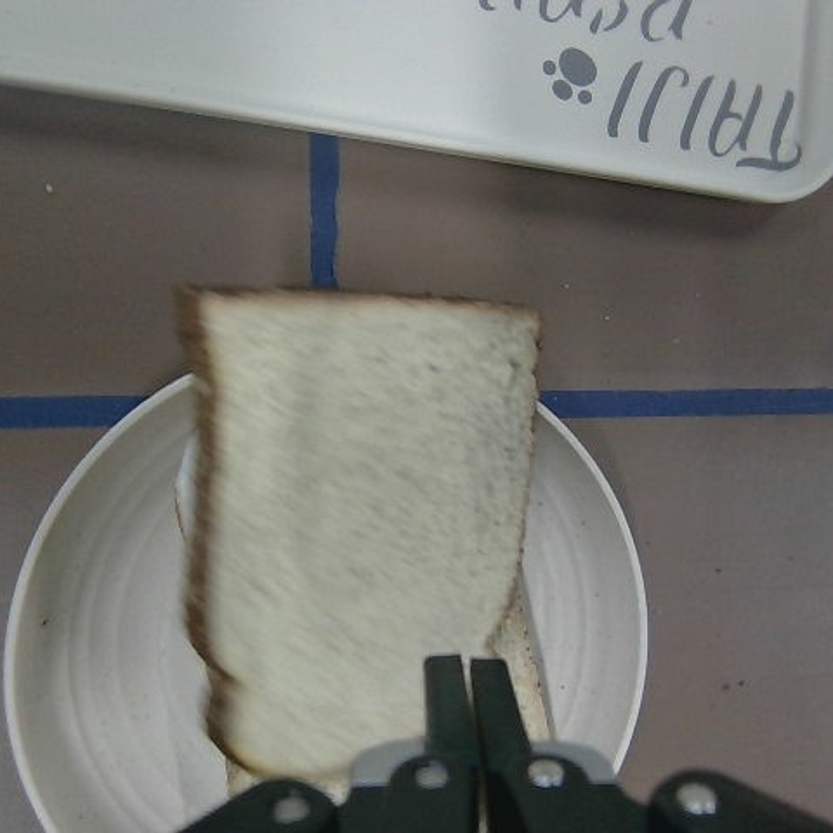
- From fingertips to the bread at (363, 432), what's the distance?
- roughly 0.079 metres
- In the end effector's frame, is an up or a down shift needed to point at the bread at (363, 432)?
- up
